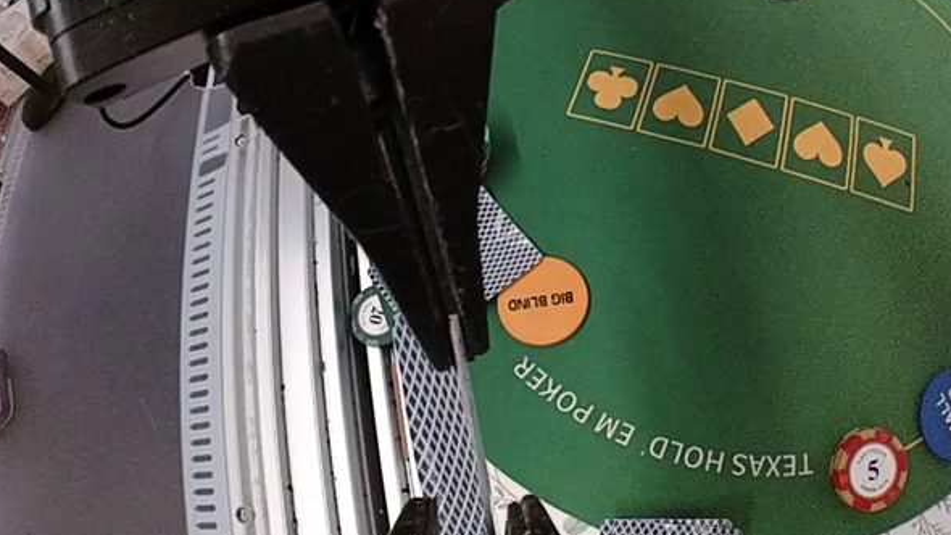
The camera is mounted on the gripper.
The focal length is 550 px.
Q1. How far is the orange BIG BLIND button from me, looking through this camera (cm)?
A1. 28.5 cm

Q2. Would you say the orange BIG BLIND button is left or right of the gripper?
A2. Right

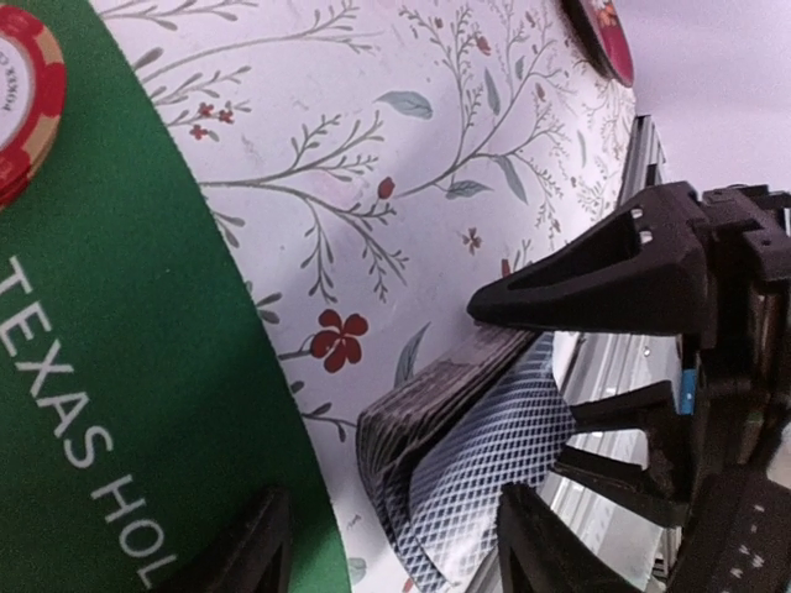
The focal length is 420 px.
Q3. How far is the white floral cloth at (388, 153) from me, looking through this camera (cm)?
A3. 12.8 cm

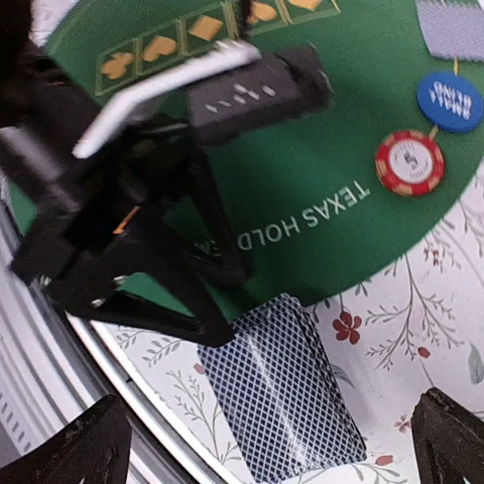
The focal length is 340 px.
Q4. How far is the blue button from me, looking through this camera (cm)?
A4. 19.5 cm

